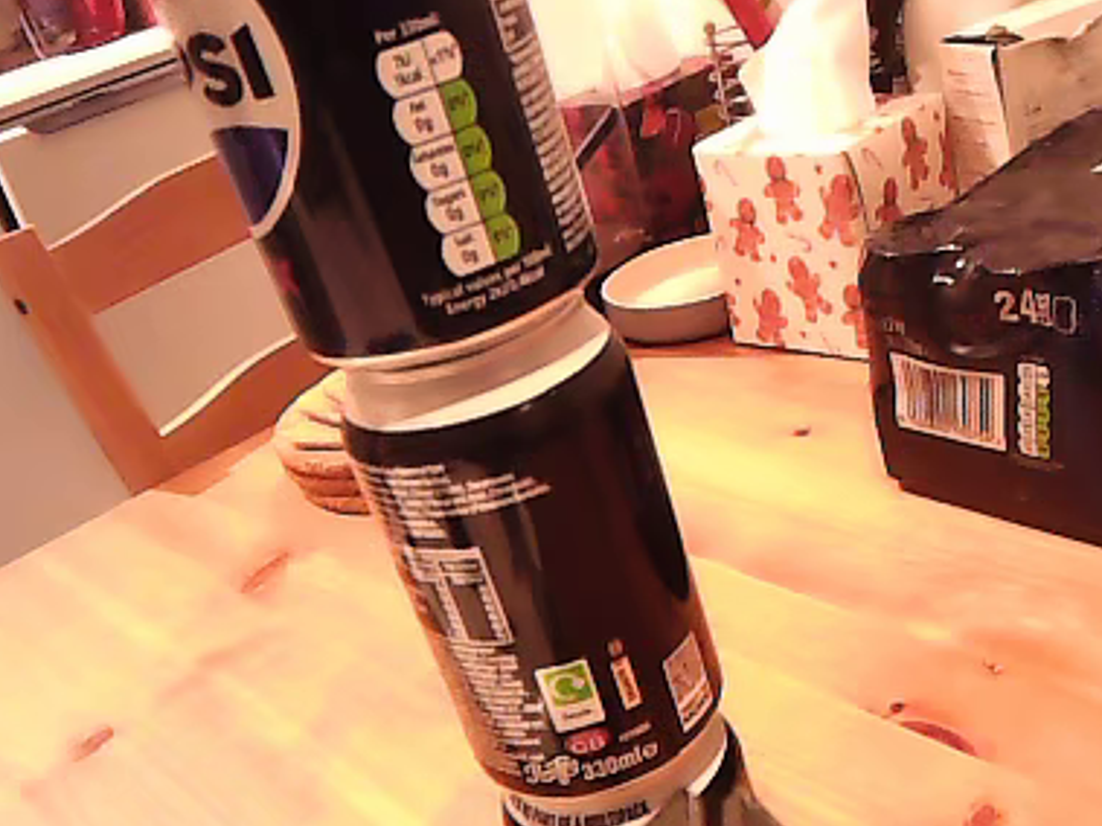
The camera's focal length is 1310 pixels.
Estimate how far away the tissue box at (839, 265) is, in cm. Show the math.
Real span ≈ 11.9 cm
Edge pixels: (822, 147), (853, 357)
Apparent span = √((853 - 822)² + (357 - 147)²) = 212 px
Depth = focal length × real span / apparent span = 1310 × 11.9 / 212 = 73.5 cm
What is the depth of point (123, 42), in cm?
173.1
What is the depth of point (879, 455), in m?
0.657
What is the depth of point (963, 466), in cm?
58.0
